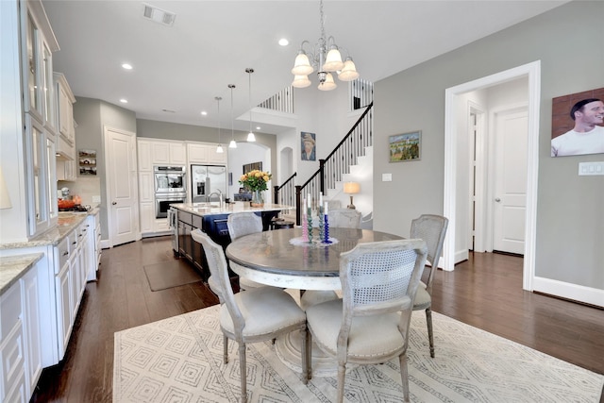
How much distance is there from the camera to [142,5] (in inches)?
102

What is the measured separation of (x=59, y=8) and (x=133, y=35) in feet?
2.06

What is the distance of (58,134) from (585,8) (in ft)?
18.4

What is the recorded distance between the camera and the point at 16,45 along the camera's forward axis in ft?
5.45

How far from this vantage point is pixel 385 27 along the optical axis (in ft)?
9.93

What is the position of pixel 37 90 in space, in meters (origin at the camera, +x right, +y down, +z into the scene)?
(-2.00, -0.84, 2.04)

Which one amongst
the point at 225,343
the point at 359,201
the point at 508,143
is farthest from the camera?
the point at 359,201

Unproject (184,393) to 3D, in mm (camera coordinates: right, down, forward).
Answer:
(-689, 1123, 1587)

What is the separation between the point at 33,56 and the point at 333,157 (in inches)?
225

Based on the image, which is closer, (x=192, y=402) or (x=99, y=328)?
(x=192, y=402)

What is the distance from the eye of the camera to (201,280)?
354 centimetres

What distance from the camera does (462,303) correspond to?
9.00 feet

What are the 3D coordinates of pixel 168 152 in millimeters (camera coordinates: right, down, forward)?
(-3319, -1220, 6727)

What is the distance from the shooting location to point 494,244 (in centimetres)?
480

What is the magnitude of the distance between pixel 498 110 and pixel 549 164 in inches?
84.4

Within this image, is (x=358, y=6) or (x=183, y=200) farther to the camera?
(x=183, y=200)

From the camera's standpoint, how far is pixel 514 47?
9.98 ft

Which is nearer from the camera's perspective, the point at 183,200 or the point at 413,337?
the point at 413,337

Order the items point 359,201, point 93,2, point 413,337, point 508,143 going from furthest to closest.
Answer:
point 359,201, point 508,143, point 93,2, point 413,337

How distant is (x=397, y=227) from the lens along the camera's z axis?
4.32 meters

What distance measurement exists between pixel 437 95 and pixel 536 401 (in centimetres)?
349

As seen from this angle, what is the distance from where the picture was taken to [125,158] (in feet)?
19.2

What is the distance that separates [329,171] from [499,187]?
361 centimetres
